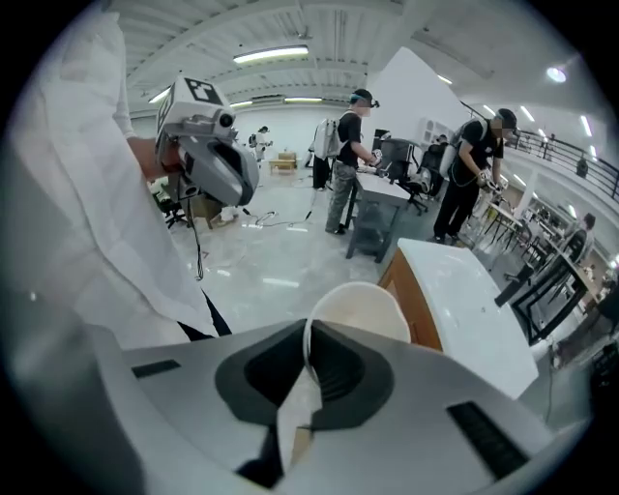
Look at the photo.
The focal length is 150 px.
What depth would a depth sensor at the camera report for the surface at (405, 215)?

1.91 m

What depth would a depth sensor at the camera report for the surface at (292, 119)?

4.33 m

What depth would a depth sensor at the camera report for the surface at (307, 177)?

4.34 m

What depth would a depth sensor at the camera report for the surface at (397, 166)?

2.11 m

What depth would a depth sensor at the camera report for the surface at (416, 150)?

1.92 m

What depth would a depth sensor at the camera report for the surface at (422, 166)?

1.92 m

